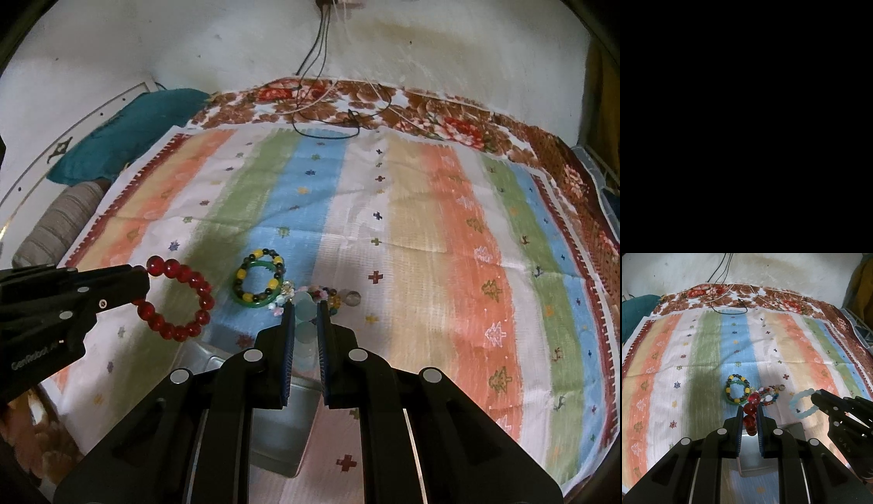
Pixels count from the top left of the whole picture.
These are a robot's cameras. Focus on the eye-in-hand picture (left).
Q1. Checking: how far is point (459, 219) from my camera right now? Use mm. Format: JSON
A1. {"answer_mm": 368}

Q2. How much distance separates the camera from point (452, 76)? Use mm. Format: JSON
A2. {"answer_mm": 579}

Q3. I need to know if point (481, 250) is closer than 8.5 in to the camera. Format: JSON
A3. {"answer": false}

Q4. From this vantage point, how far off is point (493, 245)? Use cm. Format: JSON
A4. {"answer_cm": 33.1}

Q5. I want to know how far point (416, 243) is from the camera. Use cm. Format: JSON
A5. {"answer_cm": 33.9}

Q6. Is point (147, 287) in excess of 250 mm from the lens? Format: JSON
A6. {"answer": false}

